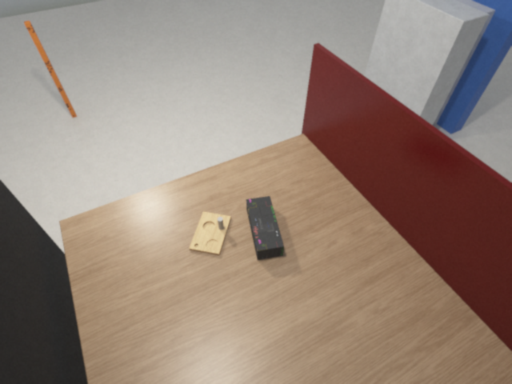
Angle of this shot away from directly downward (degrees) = 40
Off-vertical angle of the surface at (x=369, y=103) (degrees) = 0
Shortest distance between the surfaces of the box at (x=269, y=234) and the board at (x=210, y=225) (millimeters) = 60
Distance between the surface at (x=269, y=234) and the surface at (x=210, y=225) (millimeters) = 218
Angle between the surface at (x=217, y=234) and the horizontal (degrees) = 1
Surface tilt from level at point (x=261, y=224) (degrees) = 0
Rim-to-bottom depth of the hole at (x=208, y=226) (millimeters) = 9
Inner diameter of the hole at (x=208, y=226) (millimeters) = 42
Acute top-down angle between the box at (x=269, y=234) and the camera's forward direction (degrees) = 11
